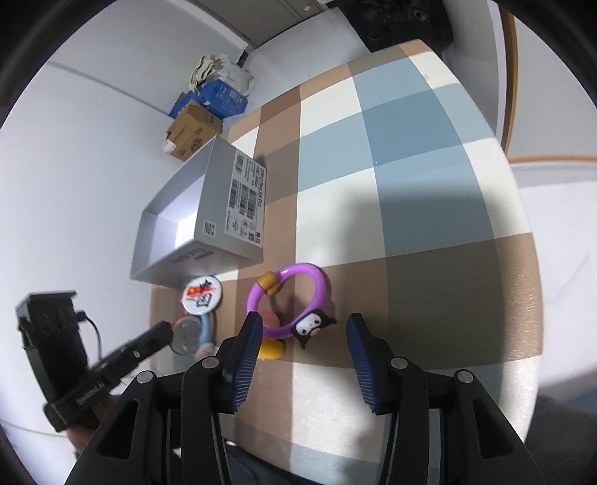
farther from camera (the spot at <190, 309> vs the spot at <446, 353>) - The spot at <190, 309>.
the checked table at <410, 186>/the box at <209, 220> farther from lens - The box.
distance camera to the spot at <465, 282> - 3.7 in.
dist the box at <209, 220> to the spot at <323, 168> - 3.6 in.
